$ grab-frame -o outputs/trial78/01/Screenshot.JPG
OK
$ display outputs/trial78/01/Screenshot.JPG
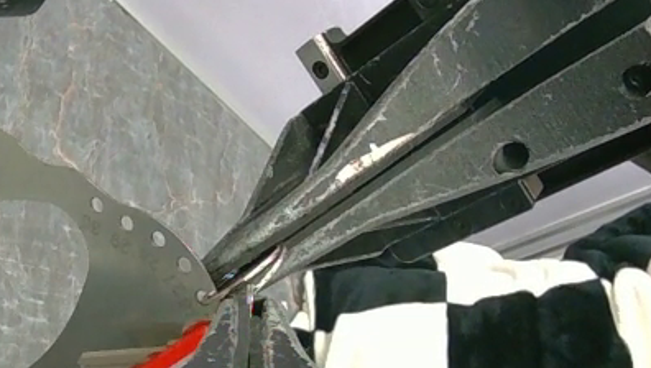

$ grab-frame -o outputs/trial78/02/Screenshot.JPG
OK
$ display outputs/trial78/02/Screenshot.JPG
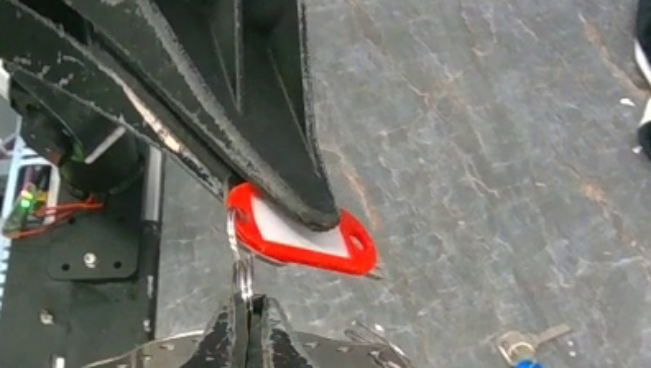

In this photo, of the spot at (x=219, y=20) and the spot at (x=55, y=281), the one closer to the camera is the spot at (x=219, y=20).
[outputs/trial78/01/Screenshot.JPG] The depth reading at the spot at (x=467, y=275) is 73 cm.
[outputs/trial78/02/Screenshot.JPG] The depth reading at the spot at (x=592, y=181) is 57 cm.
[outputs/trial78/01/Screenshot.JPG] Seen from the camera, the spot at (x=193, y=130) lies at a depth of 71 cm.
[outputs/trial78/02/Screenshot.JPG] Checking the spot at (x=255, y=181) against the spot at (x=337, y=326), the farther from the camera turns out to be the spot at (x=337, y=326).
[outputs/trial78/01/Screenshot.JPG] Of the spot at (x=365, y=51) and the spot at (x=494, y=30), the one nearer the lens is the spot at (x=494, y=30).
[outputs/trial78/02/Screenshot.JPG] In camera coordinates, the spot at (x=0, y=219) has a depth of 54 cm.
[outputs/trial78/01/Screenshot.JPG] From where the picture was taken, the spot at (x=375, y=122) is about 17 cm away.
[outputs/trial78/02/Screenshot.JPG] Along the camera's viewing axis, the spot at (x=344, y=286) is 52 cm out.
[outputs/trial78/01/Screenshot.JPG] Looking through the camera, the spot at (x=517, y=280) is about 69 cm away.
